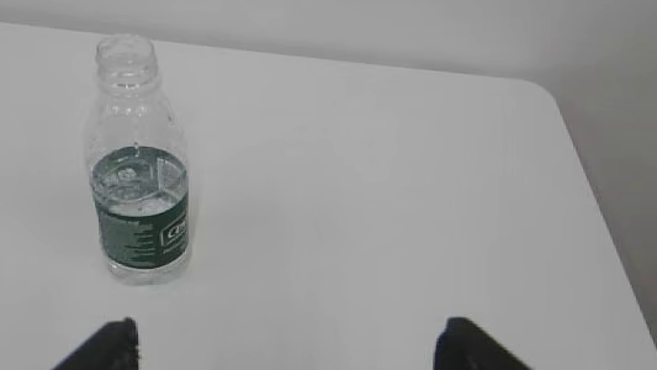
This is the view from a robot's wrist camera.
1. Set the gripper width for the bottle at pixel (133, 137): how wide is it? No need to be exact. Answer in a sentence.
To grasp the bottle at pixel (133, 137), the gripper must open about 6 cm.
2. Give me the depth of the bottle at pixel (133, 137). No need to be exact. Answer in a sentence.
The camera is separated from the bottle at pixel (133, 137) by 33 cm.
